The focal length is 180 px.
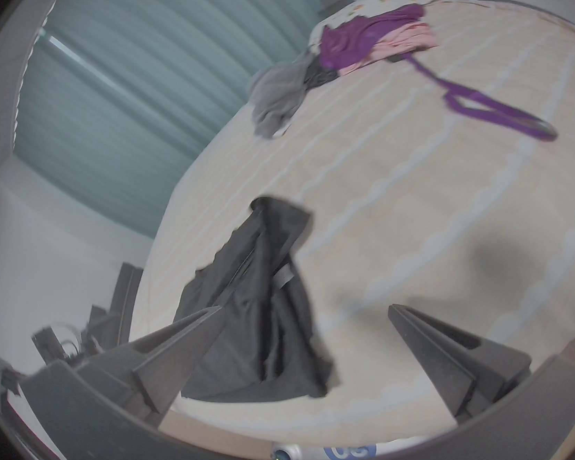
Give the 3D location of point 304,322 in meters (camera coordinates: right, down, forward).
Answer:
(0.014, 0.082, 0.149)

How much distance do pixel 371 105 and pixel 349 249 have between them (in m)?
0.223

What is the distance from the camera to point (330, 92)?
0.321 metres

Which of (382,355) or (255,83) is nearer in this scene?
(382,355)

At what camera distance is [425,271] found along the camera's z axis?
107 mm

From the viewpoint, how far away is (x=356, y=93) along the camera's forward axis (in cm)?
25.6

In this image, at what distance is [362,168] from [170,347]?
216 mm

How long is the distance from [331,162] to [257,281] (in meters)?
0.173

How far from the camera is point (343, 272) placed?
0.154 metres

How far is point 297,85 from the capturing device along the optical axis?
0.377 meters

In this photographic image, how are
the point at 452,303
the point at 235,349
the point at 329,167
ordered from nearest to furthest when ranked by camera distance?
the point at 452,303 → the point at 235,349 → the point at 329,167

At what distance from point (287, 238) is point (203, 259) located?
0.242m

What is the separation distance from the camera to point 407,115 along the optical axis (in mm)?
167

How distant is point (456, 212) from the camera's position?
104 millimetres

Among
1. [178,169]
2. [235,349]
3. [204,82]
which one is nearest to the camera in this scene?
[235,349]

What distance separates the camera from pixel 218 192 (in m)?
0.469

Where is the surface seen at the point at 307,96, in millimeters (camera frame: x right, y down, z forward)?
(46, -343, 389)

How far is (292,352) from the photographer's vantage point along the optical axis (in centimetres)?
13.9

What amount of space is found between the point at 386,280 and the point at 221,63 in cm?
168.2

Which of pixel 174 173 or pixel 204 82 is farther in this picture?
pixel 174 173

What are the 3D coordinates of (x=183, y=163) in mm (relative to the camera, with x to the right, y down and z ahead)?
(-1036, -636, 1582)

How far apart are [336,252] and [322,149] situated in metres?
0.162
